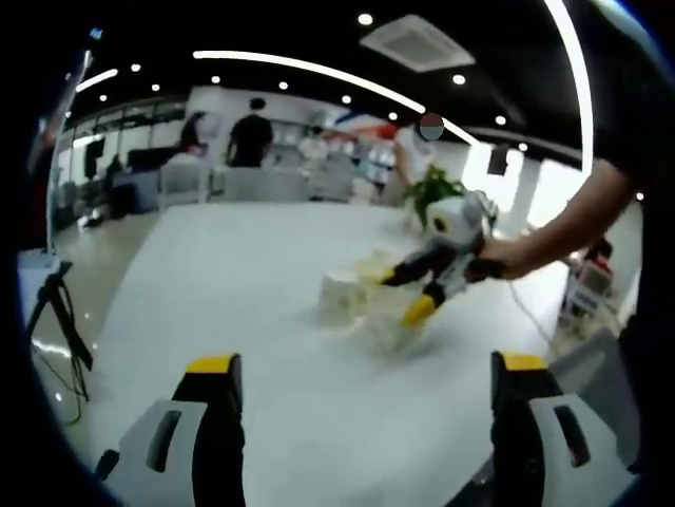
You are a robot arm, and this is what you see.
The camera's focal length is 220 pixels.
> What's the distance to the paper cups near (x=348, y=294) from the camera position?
Approximately 342 millimetres.
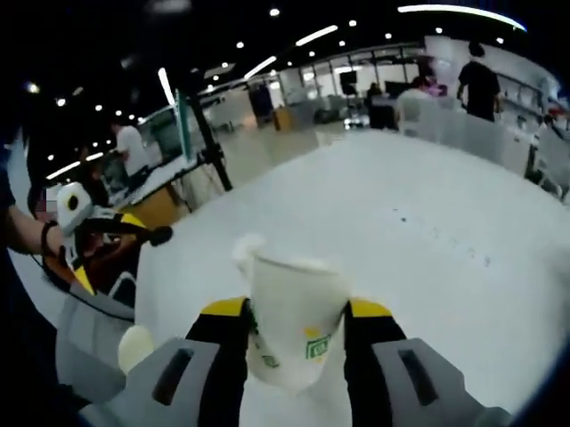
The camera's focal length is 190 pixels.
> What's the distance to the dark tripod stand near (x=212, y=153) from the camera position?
Approximately 656 millimetres.
